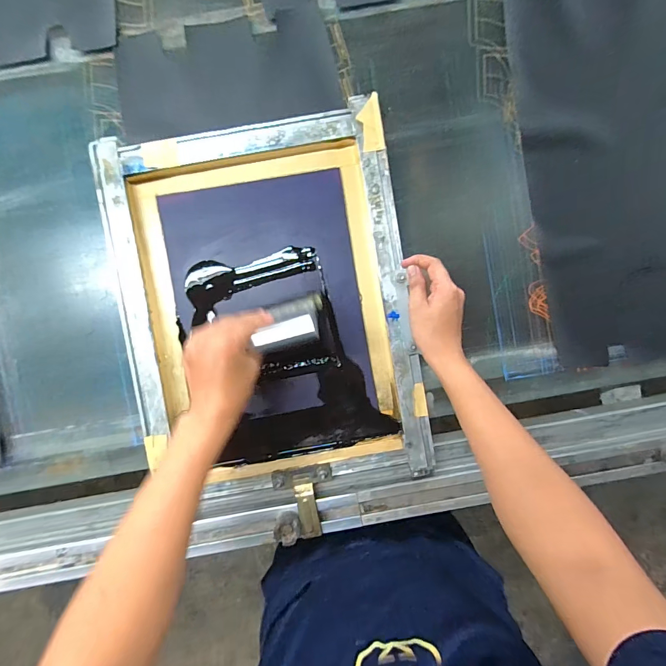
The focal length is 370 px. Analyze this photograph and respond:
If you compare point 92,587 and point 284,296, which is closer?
point 92,587

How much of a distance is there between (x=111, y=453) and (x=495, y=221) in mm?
659

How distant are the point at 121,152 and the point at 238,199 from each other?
0.548 feet

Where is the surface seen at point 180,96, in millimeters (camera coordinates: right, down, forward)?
(-220, -341, 538)

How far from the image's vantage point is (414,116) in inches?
21.51

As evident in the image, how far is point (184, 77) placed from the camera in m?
0.54

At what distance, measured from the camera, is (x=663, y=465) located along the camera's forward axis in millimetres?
533

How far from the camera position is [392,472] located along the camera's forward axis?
561 millimetres

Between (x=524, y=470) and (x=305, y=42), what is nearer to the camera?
(x=524, y=470)

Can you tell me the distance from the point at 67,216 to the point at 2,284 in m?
0.14

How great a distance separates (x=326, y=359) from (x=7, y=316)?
469 mm

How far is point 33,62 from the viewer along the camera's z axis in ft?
1.74

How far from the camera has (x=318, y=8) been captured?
1.740ft

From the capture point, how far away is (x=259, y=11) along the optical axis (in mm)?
531

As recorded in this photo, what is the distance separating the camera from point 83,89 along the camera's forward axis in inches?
20.98

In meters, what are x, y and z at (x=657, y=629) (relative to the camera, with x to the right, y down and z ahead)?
(0.220, 0.201, 0.253)

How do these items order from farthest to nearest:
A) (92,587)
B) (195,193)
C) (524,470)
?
(195,193) > (524,470) > (92,587)

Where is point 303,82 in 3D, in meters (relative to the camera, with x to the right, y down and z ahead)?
(-0.042, -0.361, 0.538)

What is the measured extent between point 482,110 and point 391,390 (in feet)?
1.40

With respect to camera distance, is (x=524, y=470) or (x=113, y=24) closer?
(x=524, y=470)

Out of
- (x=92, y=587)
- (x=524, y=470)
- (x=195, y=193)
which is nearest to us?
(x=92, y=587)

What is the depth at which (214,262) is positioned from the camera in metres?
0.55

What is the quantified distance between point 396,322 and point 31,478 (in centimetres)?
58.6
